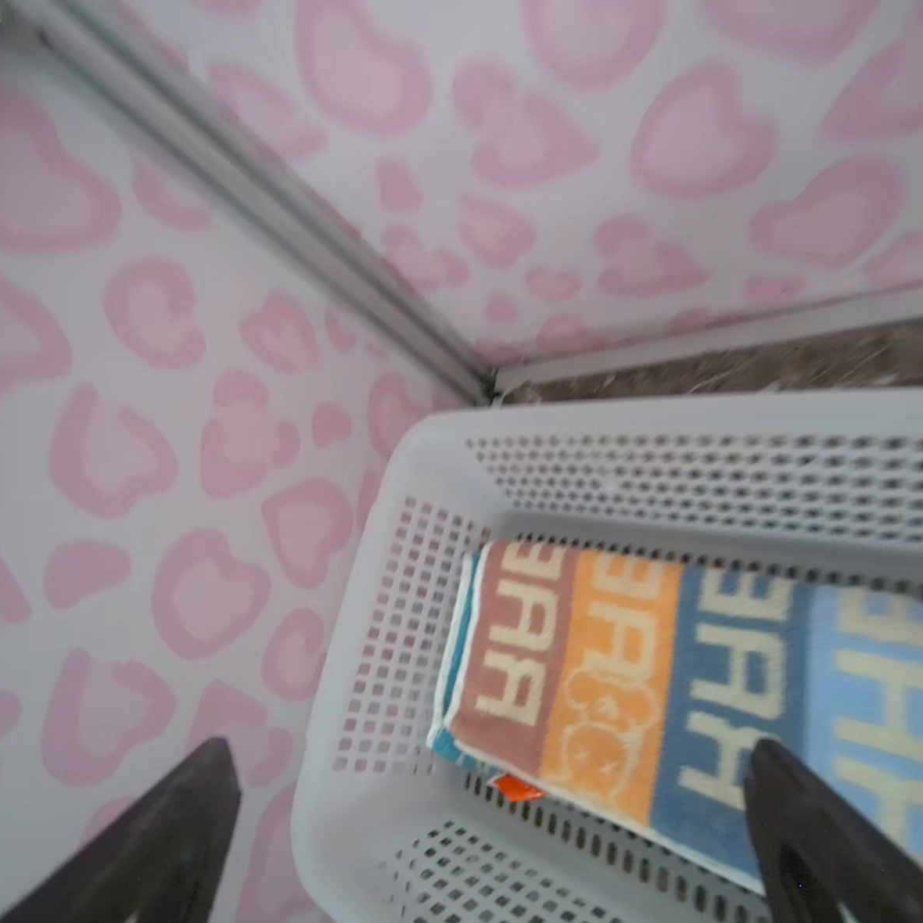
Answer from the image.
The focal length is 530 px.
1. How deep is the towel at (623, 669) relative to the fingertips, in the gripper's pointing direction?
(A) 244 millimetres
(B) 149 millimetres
(B) 149 millimetres
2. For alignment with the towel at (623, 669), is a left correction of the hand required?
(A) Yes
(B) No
(B) No
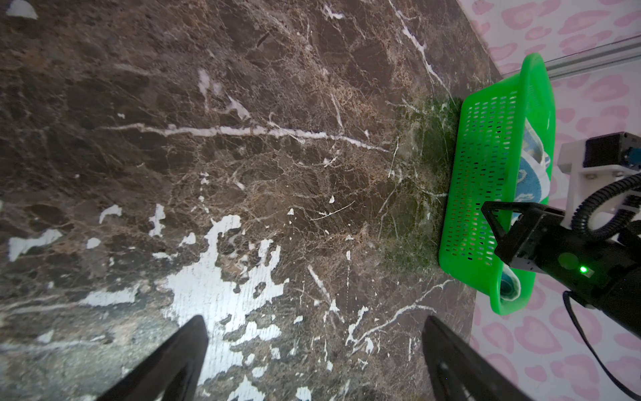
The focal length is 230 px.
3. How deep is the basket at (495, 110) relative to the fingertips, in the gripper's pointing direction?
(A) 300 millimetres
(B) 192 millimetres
(A) 300 millimetres
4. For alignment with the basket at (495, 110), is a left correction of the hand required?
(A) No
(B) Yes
(A) No
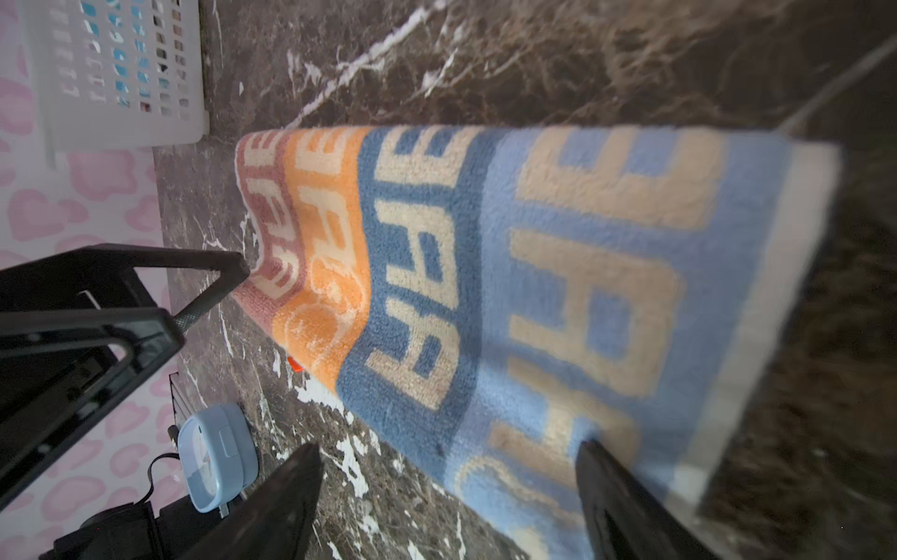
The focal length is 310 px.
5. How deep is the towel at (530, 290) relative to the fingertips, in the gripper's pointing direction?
20 millimetres
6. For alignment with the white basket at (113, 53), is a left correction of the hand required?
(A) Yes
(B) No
(A) Yes
